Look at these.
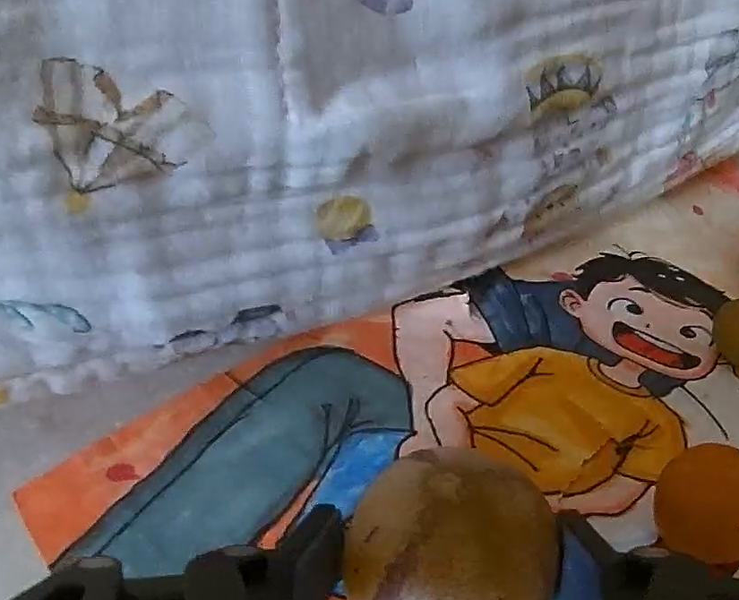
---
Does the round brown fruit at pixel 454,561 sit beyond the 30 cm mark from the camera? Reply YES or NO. NO.
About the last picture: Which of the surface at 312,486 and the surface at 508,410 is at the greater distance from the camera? surface at 508,410
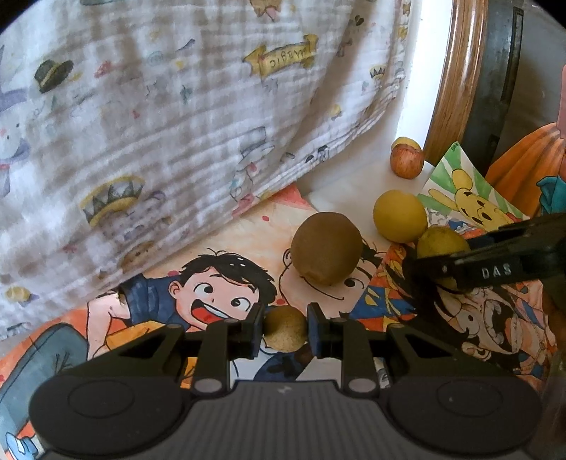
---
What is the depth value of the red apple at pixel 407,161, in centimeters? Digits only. 39.6
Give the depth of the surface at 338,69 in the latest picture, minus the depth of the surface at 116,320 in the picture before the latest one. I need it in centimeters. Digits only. 6.7
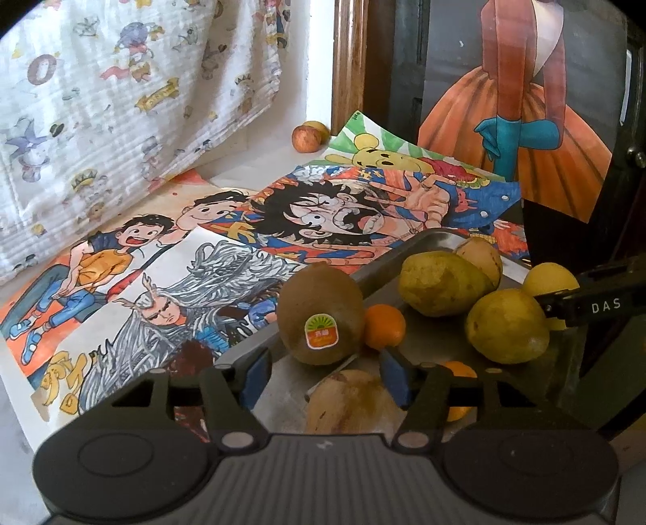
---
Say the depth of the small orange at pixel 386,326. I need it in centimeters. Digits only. 19.6
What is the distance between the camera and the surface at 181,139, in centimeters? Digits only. 36.3
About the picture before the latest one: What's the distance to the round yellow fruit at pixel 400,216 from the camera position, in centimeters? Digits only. 24.4
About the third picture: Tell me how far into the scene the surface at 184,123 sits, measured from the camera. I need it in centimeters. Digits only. 34.9
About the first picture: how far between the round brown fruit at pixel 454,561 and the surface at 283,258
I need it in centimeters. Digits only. 8.7
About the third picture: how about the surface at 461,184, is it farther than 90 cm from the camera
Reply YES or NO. NO.
